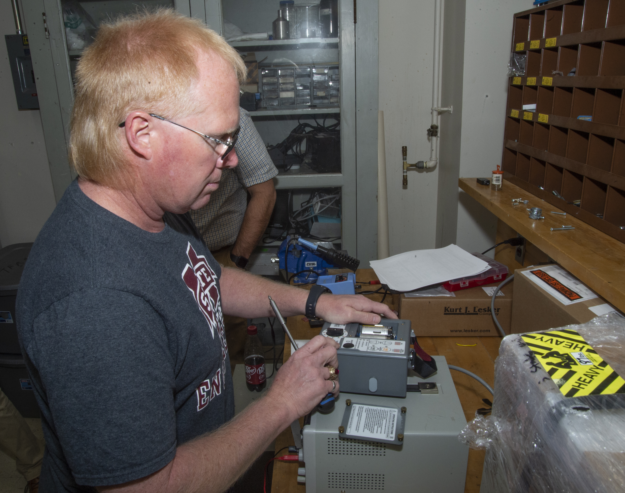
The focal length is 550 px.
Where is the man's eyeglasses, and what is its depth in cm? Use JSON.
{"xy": [225, 143], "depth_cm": 80.1}
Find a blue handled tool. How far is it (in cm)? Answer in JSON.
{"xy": [329, 397], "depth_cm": 91.2}
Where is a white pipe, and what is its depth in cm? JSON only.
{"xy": [381, 192], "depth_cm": 200.0}
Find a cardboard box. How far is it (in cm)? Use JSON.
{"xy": [458, 312], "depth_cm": 123.6}
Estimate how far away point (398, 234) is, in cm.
237.9
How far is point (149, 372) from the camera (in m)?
0.70
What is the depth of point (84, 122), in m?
0.76
